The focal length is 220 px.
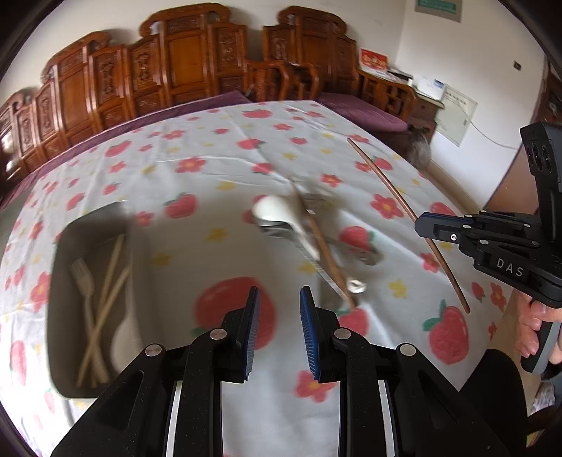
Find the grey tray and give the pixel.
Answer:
[61, 281]

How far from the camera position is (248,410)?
136mm

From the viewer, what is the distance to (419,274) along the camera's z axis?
0.754 feet

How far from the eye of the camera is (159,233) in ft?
0.791

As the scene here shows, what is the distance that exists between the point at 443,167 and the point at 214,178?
180.6cm

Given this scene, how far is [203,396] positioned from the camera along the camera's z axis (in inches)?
1.80

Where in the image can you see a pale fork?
(84, 285)

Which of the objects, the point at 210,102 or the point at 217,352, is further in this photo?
the point at 210,102

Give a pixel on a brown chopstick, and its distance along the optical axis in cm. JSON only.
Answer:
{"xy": [327, 253], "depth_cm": 23.2}

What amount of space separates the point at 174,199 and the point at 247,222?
0.120 meters

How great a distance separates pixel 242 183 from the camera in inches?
12.18

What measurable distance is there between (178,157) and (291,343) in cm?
36.3

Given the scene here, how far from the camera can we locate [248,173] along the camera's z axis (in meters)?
0.327

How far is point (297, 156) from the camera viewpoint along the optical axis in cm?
37.1

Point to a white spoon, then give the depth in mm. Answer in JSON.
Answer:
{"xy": [123, 338], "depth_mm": 145}

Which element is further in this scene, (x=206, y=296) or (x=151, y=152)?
(x=151, y=152)

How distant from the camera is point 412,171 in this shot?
0.390m

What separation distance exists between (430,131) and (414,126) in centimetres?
26.4

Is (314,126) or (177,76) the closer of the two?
(314,126)

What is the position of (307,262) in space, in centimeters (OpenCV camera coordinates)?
(2.9, 2.5, 23.2)

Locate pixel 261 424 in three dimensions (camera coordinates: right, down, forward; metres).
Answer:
(-0.016, 0.151, 0.128)
